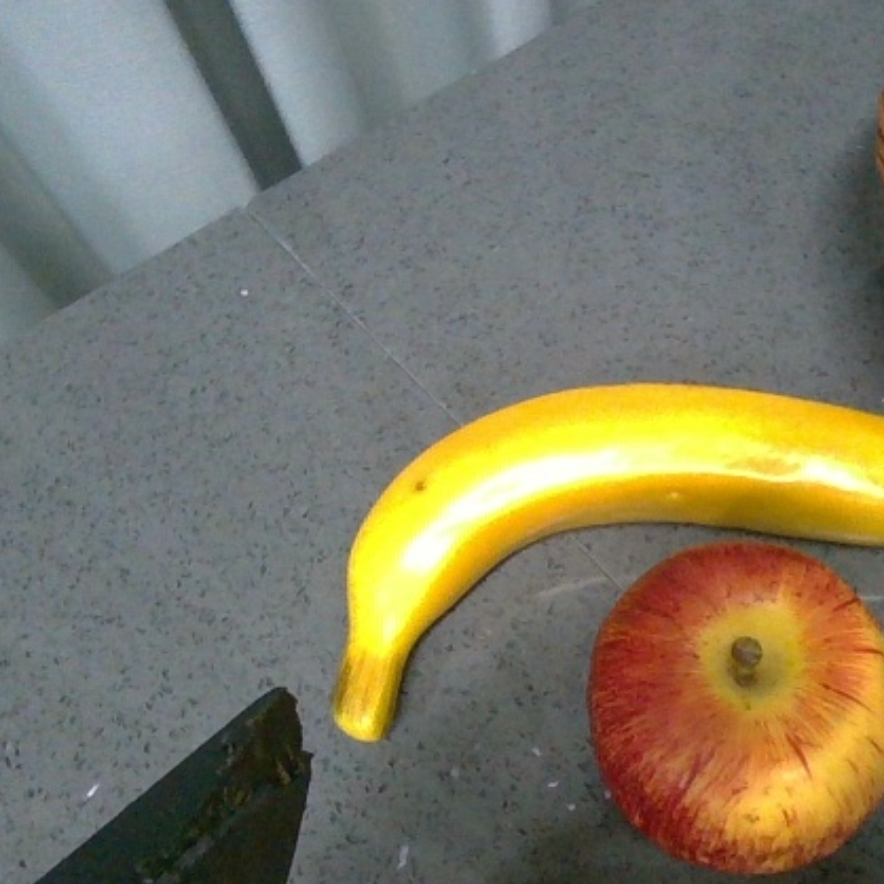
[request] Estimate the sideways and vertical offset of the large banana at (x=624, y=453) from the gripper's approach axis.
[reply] right 0.4 inches, down 1.3 inches
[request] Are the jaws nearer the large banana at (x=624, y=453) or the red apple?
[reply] red apple
